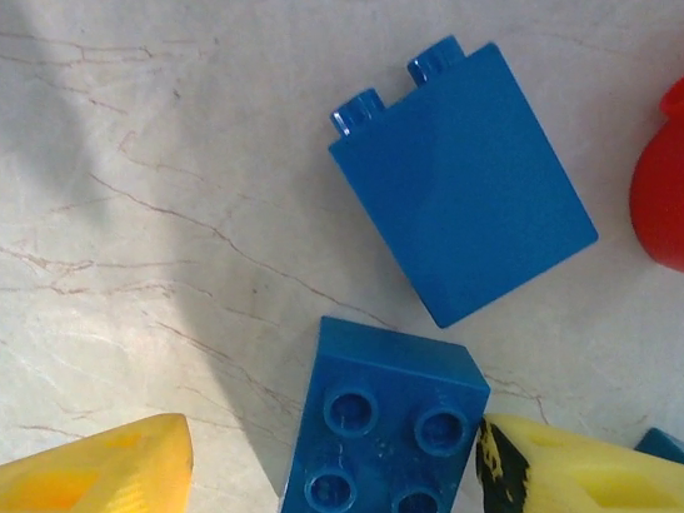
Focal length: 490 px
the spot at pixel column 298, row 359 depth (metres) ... 0.106
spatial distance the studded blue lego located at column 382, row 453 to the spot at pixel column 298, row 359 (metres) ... 0.028
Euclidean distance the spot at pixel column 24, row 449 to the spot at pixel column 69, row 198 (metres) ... 0.061
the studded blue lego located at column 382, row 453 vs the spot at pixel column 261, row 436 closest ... studded blue lego located at column 382, row 453
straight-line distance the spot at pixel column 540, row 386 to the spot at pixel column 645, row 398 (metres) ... 0.023
